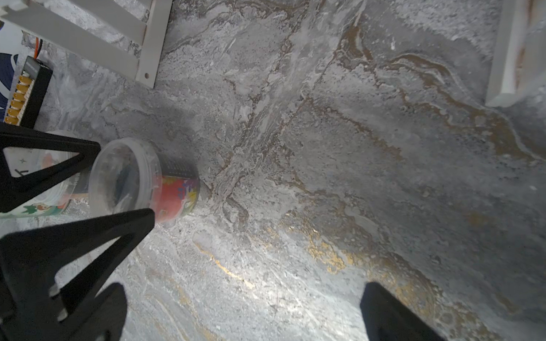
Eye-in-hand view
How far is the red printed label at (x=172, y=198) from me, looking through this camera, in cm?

The red printed label at (x=172, y=198) sits about 19.2 centimetres away.

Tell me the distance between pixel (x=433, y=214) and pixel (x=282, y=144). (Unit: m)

0.103 metres

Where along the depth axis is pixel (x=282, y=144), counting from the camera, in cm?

The camera is 19.3 centimetres from pixel (x=282, y=144).

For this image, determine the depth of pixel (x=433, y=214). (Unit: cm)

About 15.4 centimetres from the camera.

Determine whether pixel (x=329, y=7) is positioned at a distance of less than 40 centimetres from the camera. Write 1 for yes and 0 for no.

1

